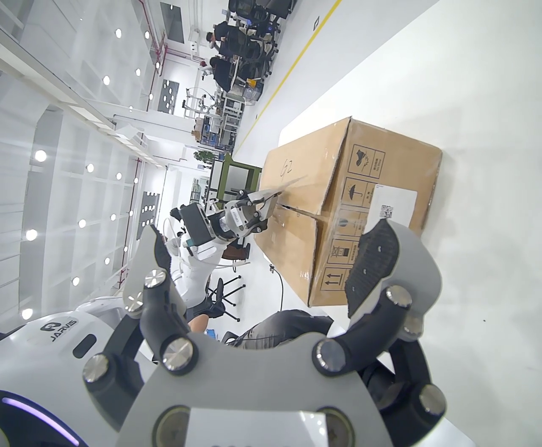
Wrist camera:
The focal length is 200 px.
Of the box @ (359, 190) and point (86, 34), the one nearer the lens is the box @ (359, 190).
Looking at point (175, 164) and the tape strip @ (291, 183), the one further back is point (175, 164).
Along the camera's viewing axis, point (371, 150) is 0.25 m out.
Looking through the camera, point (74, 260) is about 4.52 m away.
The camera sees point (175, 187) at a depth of 6.33 m.
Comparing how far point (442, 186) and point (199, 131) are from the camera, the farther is point (199, 131).
